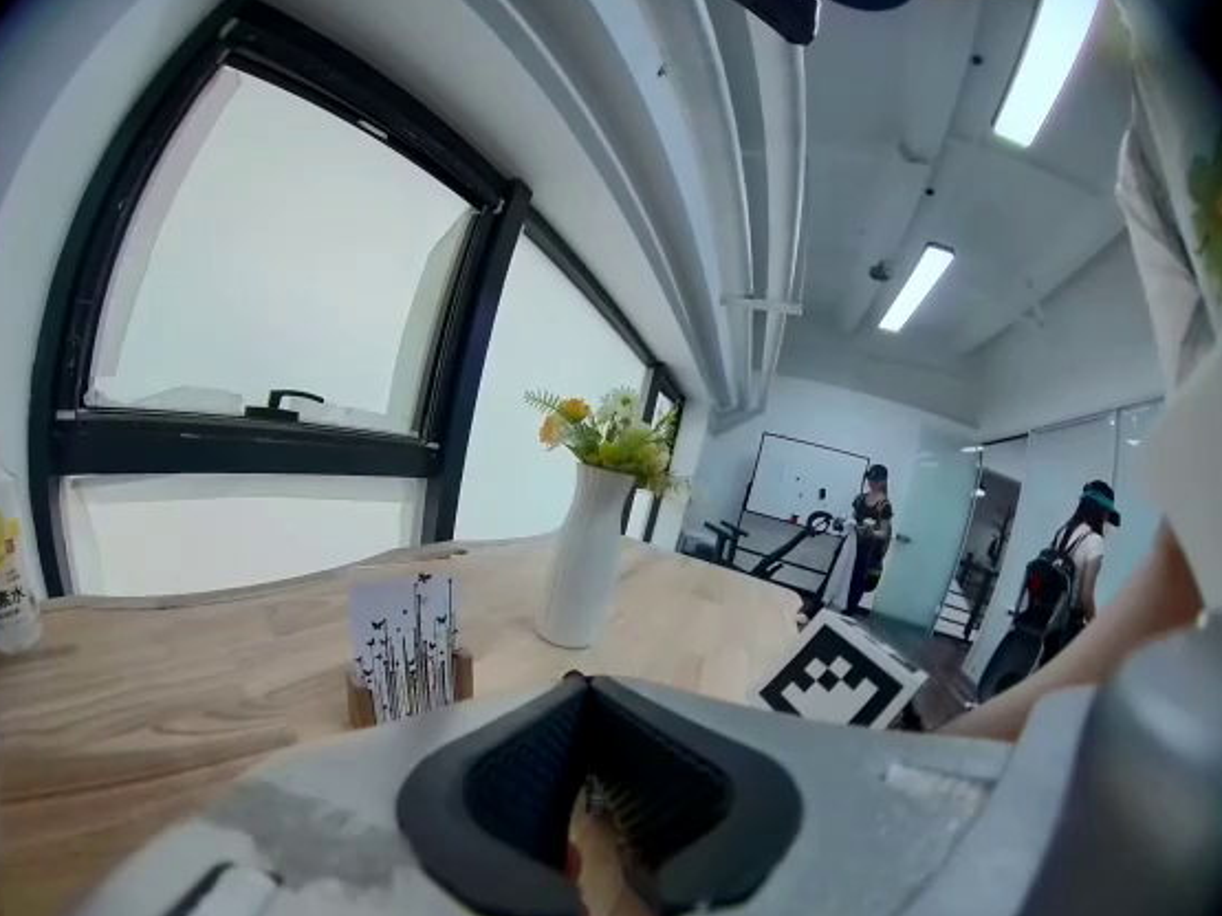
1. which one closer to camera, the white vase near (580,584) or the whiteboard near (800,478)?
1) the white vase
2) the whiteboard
1
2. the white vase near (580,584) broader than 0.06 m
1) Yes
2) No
1
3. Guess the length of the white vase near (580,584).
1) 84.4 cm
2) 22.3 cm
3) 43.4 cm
2
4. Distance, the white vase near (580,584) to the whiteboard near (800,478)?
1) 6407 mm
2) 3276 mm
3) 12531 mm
2
